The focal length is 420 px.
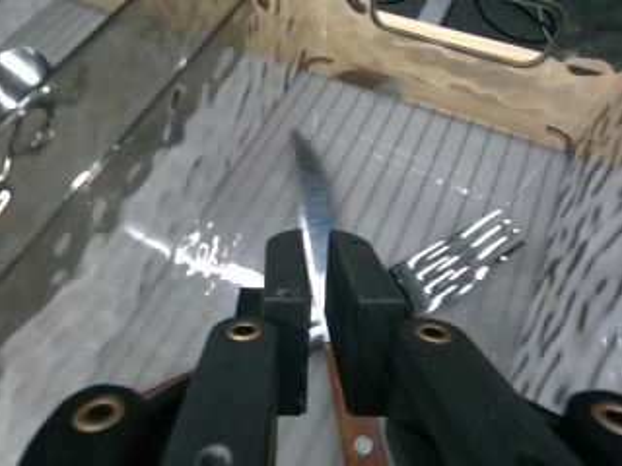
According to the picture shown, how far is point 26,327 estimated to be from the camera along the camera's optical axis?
123 mm

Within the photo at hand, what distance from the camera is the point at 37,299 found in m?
0.124

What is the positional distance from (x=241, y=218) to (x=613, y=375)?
0.480ft

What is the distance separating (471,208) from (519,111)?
0.060 metres

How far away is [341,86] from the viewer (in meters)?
0.244

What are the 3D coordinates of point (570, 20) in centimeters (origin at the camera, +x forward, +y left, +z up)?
(18.8, -10.9, 9.0)

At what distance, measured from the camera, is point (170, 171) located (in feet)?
0.539

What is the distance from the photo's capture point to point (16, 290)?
0.375ft

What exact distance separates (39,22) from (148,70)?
0.154m

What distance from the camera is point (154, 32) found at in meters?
0.177

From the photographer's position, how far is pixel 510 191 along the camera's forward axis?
0.212 metres

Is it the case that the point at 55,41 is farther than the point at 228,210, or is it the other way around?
the point at 55,41

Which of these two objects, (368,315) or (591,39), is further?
(591,39)

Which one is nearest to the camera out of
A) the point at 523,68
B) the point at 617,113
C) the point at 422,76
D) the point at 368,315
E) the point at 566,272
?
the point at 368,315

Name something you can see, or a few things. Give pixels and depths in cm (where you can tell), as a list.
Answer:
- clear bin (102, 195)
- knife (311, 199): 20.6 cm

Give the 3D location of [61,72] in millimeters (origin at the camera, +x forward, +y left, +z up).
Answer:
(141, 88, 57)

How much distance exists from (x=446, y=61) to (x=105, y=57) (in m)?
0.165

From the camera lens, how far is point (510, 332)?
0.590ft
